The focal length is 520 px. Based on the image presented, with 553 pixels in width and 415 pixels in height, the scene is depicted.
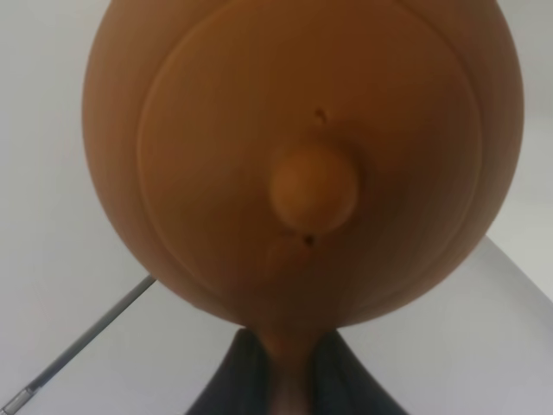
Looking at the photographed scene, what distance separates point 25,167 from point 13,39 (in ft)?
0.15

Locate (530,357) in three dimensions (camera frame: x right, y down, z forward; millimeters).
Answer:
(152, 89, 322)

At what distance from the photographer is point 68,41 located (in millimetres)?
200

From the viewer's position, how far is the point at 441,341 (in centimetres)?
30.9

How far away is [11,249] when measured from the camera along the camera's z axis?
0.20 m

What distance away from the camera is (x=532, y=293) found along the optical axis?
1.016 ft

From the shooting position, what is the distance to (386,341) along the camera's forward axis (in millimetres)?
300

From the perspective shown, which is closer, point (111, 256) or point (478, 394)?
point (111, 256)

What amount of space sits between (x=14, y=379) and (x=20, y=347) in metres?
0.01

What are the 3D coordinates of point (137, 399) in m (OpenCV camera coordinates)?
(-0.064, 0.084, 0.235)

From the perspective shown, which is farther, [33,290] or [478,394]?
[478,394]

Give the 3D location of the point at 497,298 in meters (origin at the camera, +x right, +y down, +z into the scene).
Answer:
(0.126, 0.051, 0.308)

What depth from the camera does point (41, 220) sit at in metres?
0.21

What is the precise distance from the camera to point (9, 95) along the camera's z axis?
19.5 centimetres

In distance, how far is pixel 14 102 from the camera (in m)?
0.20

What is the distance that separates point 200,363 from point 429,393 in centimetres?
14.0

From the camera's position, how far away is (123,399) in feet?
0.76

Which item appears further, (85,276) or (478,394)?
(478,394)

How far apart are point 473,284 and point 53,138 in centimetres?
23.5
